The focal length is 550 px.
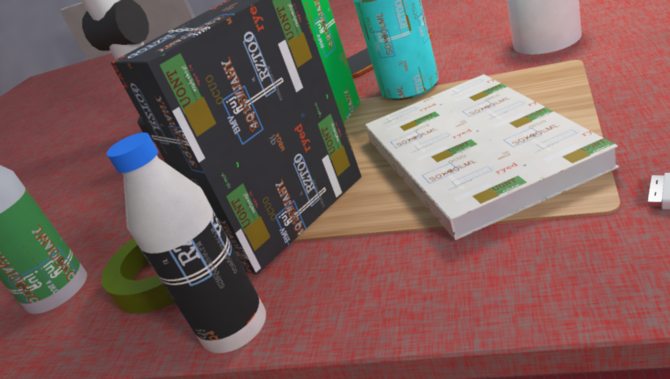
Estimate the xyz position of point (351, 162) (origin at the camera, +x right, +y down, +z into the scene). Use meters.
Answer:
(0.018, -0.028, 0.572)

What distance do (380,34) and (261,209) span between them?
0.29 meters

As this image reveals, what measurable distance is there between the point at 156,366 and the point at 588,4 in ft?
2.43

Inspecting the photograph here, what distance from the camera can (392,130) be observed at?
1.988 ft

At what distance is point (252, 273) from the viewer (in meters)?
0.51

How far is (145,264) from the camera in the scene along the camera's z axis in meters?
0.58

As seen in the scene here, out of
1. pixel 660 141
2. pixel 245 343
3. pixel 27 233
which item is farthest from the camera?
pixel 27 233

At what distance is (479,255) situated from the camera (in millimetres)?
437

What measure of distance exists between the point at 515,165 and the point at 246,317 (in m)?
0.26

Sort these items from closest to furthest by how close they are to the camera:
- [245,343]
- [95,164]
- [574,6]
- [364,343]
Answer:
[364,343] → [245,343] → [574,6] → [95,164]

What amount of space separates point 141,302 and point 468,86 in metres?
0.42

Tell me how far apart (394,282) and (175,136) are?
0.21 metres

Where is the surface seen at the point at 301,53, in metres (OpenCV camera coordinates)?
(-0.030, -0.123, 0.499)

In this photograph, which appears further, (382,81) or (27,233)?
(382,81)

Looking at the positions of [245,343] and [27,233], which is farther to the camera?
[27,233]

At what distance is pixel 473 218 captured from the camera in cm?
45.4

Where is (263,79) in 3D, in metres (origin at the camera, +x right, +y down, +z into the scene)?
(-0.061, -0.094, 0.473)

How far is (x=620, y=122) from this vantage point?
0.53 m

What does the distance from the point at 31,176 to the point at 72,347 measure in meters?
0.54

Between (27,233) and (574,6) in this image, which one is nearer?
(27,233)

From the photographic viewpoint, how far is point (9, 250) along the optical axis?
52.9 cm

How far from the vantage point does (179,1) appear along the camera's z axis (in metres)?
2.48

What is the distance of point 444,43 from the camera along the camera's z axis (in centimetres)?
84.3
